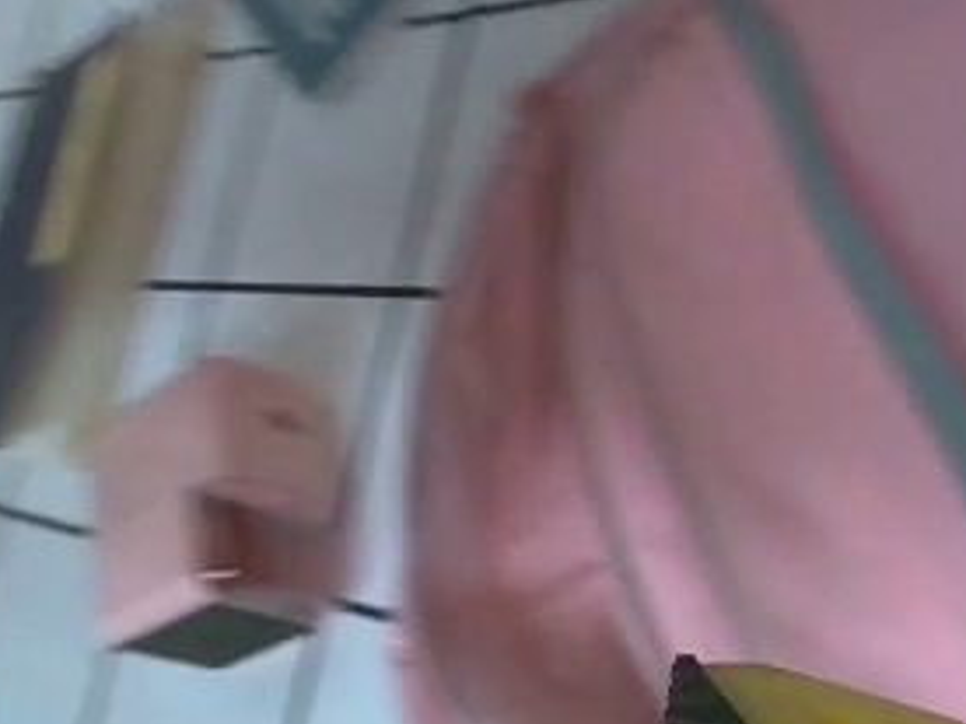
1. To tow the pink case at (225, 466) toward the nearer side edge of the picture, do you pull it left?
yes
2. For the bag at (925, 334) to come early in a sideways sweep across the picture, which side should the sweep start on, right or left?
right
